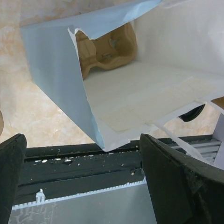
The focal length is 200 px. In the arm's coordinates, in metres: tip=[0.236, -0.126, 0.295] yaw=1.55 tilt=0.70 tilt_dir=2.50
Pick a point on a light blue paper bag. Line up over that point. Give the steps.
Light blue paper bag: pixel (58, 88)
Going straight down, the gripper lands at: (17, 80)
Offset right in the image ≈ 0.020 m
Offset up in the image ≈ 0.015 m (measured parallel to the ground, though from here the point appears below the landing spot)
Image right, in the arm's axes = (cos(yaw), sin(yaw)) = (cos(1.55), sin(1.55)) = (0.021, 1.000)
Image up, in the arm's axes = (-sin(yaw), cos(yaw)) = (-1.000, 0.021)
Move = offset right · image right + offset up · image up = 0.020 · (0.021, 1.000) + 0.015 · (-1.000, 0.021) = (-0.015, 0.020) m
Goal = tip + move = (0.236, -0.126) + (-0.015, 0.020) = (0.221, -0.106) m
Length of the move = √((-0.015)² + 0.020²) = 0.025 m
Already lined up (within 0.02 m)? 0.025 ≥ 0.02, so no
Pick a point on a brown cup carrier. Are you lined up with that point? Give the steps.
Brown cup carrier: pixel (107, 44)
Going straight down, the gripper lands at: (17, 80)
Offset right in the image ≈ 0.188 m
Offset up in the image ≈ 0.068 m
Image right, in the arm's axes = (cos(yaw), sin(yaw)) = (cos(1.55), sin(1.55)) = (0.021, 1.000)
Image up, in the arm's axes = (-sin(yaw), cos(yaw)) = (-1.000, 0.021)
Move = offset right · image right + offset up · image up = 0.188 · (0.021, 1.000) + 0.068 · (-1.000, 0.021) = (-0.064, 0.189) m
Goal = tip + move = (0.236, -0.126) + (-0.064, 0.189) = (0.172, 0.063) m
Length of the move = √((-0.064)² + 0.189²) = 0.200 m
Lined up (within 0.02 m)? 0.200 ≥ 0.02, so no
